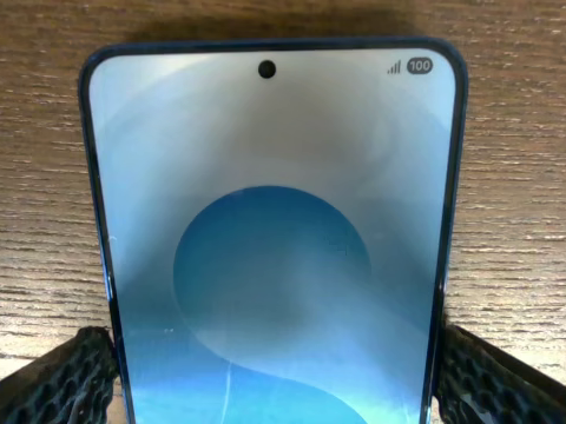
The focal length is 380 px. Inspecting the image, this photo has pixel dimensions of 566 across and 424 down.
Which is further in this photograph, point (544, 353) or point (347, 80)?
point (544, 353)

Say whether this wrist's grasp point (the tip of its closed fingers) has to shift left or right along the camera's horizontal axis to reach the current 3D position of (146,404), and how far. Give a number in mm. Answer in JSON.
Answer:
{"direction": "left", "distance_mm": 31}

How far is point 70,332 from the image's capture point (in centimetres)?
10.0

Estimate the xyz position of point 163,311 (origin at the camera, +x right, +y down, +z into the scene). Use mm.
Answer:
(-26, 22, 83)

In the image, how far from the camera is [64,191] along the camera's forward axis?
9.1 cm

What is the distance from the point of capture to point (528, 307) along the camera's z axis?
95 mm

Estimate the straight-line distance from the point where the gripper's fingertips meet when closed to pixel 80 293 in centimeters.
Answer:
5.2

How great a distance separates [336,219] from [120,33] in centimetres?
6.1

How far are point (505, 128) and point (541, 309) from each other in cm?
4.7

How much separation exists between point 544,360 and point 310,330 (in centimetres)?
6.5

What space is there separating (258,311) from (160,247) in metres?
0.025

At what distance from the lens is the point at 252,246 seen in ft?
0.257

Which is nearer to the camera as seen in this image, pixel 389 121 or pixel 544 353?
pixel 389 121

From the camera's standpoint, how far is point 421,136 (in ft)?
0.230

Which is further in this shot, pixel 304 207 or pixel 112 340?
pixel 112 340

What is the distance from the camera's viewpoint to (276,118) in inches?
2.74

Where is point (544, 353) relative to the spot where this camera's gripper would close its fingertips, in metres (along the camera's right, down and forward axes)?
(0.070, 0.003, 0.004)

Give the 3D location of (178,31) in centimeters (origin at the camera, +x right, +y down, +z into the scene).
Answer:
(-2.2, -3.8, 8.1)

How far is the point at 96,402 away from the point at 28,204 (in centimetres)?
5.0

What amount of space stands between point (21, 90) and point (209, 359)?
75 mm

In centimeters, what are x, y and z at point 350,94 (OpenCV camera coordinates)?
(1.2, -2.1, 6.8)

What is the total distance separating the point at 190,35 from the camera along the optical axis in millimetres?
81

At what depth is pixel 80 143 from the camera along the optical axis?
88mm

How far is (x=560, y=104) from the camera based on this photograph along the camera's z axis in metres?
0.083
